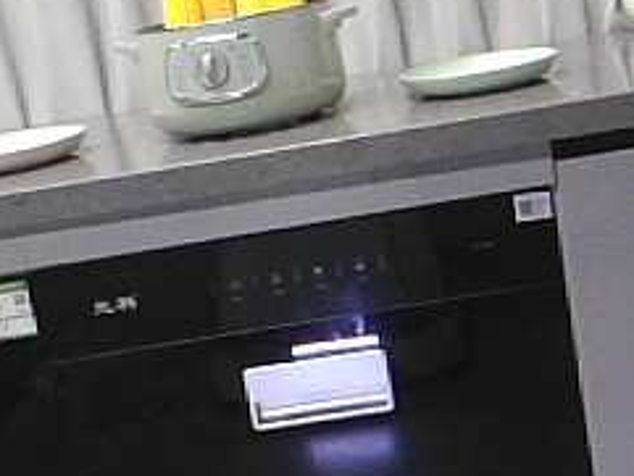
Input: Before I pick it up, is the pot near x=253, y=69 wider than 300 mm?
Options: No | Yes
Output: No
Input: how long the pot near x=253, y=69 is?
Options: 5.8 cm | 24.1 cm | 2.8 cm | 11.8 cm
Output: 24.1 cm
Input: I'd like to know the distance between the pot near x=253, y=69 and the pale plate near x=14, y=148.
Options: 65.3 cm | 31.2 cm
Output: 31.2 cm
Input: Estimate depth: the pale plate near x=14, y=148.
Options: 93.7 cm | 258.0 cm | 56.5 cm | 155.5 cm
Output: 155.5 cm
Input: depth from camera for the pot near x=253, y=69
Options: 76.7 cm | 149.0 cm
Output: 149.0 cm
